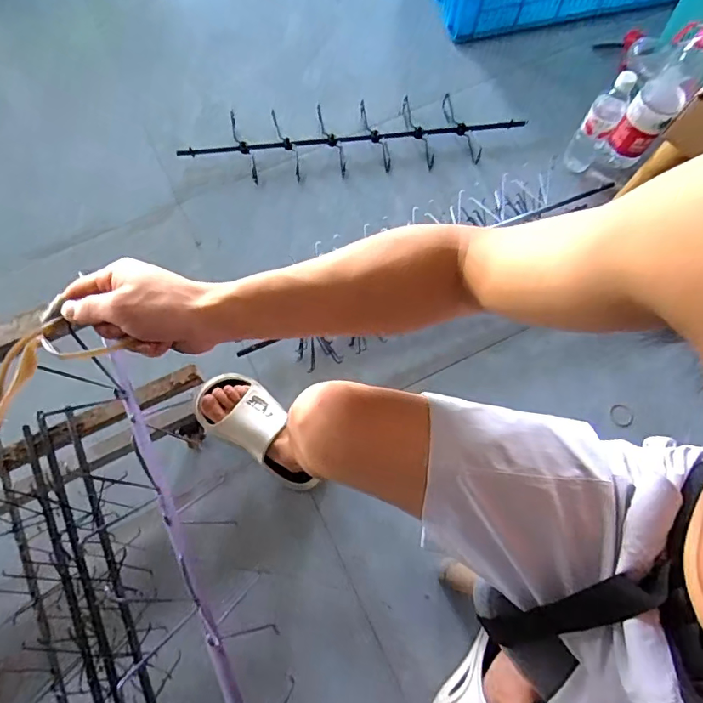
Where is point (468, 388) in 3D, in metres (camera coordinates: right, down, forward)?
(0.219, 0.071, 0.904)

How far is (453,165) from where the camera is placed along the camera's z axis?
40.00 inches

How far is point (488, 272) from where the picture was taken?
1.103 feet

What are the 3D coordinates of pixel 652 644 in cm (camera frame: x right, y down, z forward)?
(23.4, 22.9, 37.3)

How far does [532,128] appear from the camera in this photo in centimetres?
104.9

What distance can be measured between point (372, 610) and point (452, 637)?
0.13 m

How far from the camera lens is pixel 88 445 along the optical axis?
72.0 centimetres

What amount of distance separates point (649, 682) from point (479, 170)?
903 mm

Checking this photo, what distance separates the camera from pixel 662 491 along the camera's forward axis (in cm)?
39.9

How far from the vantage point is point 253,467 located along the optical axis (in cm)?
81.9

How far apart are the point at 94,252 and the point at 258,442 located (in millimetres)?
536

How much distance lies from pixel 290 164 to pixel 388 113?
0.26 meters

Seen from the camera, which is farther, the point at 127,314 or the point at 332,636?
the point at 332,636

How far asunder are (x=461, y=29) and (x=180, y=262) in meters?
0.84

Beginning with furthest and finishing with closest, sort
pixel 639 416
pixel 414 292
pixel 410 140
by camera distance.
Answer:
pixel 410 140
pixel 639 416
pixel 414 292

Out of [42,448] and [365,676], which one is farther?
[365,676]

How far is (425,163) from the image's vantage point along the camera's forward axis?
40.33 inches

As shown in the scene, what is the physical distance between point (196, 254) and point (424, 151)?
0.52 meters

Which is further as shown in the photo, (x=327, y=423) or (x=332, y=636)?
(x=332, y=636)

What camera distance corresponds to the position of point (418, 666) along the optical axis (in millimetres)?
727

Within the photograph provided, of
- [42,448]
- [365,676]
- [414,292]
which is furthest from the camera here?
[365,676]

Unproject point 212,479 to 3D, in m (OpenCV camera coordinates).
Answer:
(-0.236, 0.216, 0.807)

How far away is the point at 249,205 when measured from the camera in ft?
3.25
